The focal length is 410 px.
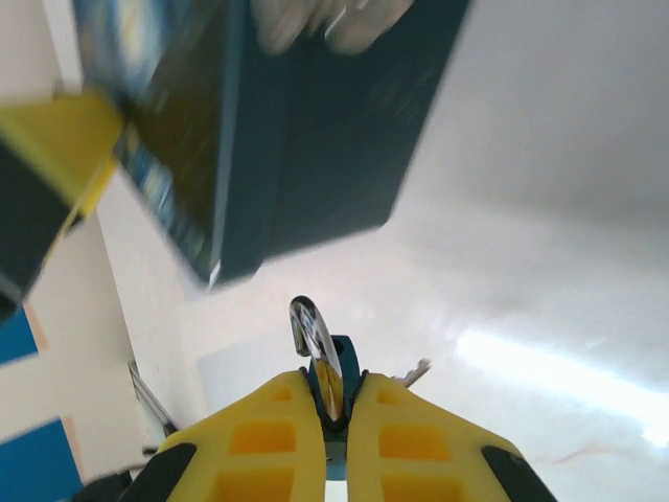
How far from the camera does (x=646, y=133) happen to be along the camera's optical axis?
92 mm

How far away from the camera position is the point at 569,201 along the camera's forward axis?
0.108m

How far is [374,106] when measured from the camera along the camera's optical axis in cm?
11.6

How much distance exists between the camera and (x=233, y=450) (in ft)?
0.210

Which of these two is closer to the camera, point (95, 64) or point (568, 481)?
point (568, 481)

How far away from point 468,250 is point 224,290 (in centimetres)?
22.0

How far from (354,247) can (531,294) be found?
0.078 m

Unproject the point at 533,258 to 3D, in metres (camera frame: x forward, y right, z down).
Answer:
(0.120, 0.059, 0.002)

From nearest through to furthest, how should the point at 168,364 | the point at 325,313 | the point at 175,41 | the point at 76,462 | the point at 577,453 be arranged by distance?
the point at 175,41 → the point at 577,453 → the point at 325,313 → the point at 168,364 → the point at 76,462

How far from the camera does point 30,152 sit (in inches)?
4.75

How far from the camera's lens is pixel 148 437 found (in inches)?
31.71

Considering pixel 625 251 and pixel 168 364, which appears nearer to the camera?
pixel 625 251

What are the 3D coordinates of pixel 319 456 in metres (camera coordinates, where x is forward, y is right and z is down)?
(0.061, -0.002, 0.030)

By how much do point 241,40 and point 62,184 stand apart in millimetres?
84

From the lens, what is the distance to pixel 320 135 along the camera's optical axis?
0.109 m

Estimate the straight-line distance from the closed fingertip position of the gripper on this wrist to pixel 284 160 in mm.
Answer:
60

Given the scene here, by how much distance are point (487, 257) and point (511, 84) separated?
5.2 centimetres

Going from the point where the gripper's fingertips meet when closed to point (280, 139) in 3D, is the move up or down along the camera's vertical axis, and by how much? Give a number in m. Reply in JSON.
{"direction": "up", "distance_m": 0.061}

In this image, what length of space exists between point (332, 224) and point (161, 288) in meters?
0.374

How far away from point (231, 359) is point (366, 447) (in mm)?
295

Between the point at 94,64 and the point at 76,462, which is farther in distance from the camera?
the point at 76,462

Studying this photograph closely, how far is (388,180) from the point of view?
14.4 centimetres

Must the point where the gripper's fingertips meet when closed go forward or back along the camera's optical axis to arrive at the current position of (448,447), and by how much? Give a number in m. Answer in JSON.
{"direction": "back", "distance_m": 0.031}

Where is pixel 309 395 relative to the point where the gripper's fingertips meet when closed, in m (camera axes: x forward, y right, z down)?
(-0.013, -0.006, -0.005)

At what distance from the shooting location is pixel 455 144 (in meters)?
0.130

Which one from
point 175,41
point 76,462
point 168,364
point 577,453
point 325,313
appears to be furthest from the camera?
point 76,462

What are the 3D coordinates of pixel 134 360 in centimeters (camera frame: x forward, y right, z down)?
(78.7, -38.2, 21.1)
